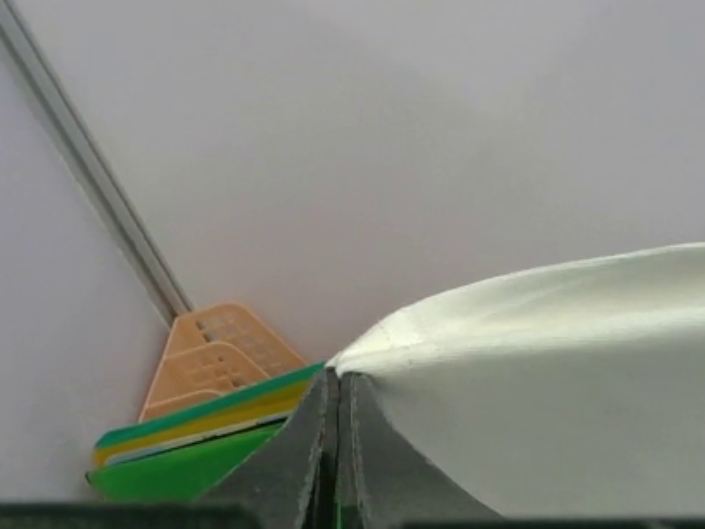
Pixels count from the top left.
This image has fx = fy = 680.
Camera-to-point at (666, 495) range?
Answer: It's roughly 17.7 centimetres from the lens.
closest to cam between the point at (284, 490) and the point at (254, 151)?
Answer: Should be the point at (284, 490).
Figure out whether the point at (662, 61) or the point at (346, 377) is nearer the camera.
Answer: Should be the point at (346, 377).
How far do you reckon the point at (425, 232) is from the point at (666, 495)?
Answer: About 65.3 centimetres apart.
distance the point at (621, 66) and the point at (662, 61)
Answer: The distance is about 4.4 centimetres.
So how far away from us is the point at (621, 66) in this picture?
Answer: Somewhere near 73.5 centimetres.
